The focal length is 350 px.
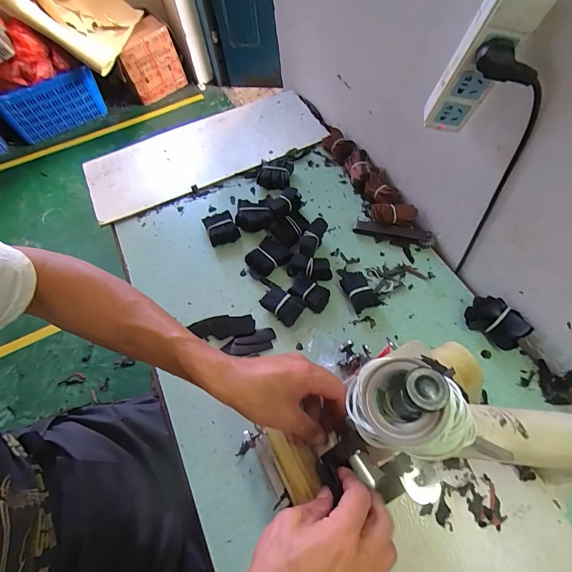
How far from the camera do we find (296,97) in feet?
2.92

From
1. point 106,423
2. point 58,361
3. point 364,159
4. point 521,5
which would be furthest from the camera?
point 58,361

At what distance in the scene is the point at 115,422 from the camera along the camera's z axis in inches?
19.47

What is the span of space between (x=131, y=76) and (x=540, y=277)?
2.34 m

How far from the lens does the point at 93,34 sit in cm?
191.0

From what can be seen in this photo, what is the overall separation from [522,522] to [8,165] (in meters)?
2.69

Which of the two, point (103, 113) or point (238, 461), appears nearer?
point (238, 461)

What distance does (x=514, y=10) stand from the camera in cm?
32.7

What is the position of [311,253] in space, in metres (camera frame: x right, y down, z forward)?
(0.044, -0.056, 0.613)

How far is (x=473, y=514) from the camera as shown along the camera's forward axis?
32.9cm

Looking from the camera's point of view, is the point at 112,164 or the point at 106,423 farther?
the point at 112,164

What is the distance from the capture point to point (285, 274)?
0.65 meters

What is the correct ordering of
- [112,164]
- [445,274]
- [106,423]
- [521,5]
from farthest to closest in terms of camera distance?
1. [112,164]
2. [445,274]
3. [106,423]
4. [521,5]

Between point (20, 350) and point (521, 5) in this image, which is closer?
point (521, 5)

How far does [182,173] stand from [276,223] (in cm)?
27.1

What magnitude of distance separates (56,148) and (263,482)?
92.30 inches

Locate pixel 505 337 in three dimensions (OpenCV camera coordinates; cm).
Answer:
(33.3, 7.8, 53.3)

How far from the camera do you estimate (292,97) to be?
0.90 meters

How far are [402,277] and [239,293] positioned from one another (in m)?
0.29

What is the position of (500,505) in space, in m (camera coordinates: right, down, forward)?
(0.202, 0.207, 0.331)

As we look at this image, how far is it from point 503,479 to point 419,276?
35.2 centimetres

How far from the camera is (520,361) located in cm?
54.1

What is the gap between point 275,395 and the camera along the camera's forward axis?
12.62 inches
